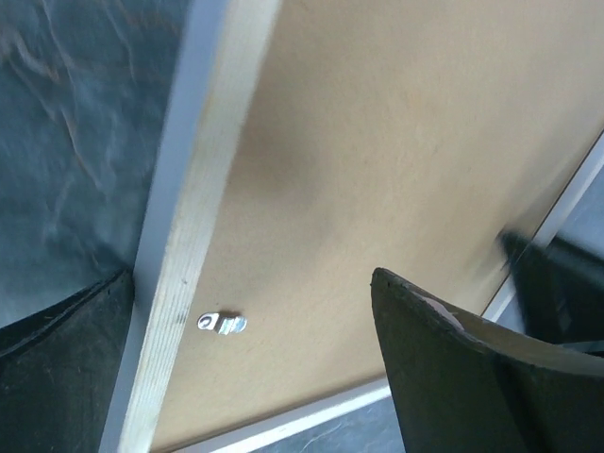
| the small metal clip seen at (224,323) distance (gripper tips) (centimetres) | 4.5 |
